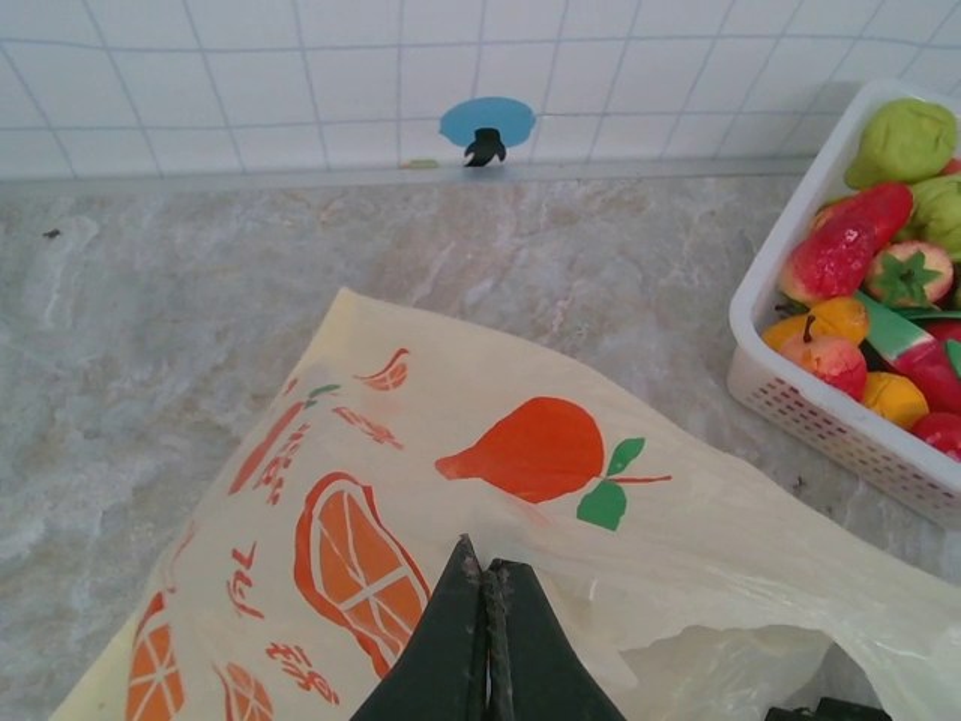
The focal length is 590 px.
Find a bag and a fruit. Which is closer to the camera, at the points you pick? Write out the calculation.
Bag: pixel (418, 428), depth ≈ 20.4 cm
Fruit: pixel (832, 359), depth ≈ 36.7 cm
Compare the depths: 20.4 < 36.7
Answer: bag
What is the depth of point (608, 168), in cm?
59.4
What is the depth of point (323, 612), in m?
0.194
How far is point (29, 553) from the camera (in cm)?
37.1
